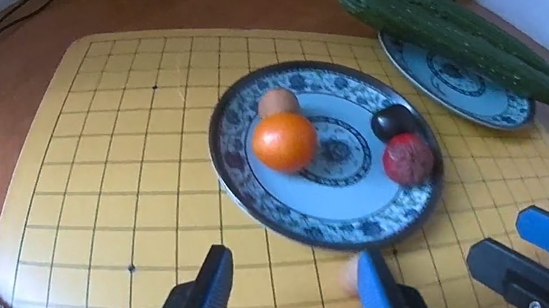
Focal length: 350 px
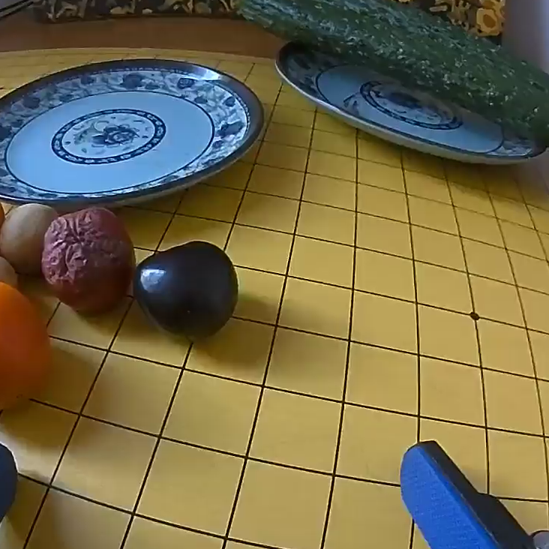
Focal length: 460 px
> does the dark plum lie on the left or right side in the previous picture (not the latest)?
Right
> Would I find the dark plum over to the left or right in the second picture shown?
Left
